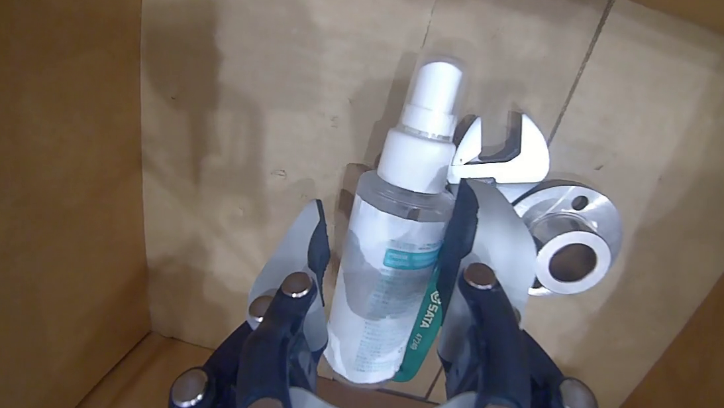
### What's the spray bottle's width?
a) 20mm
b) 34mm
b) 34mm

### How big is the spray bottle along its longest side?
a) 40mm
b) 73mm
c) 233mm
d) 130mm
d) 130mm

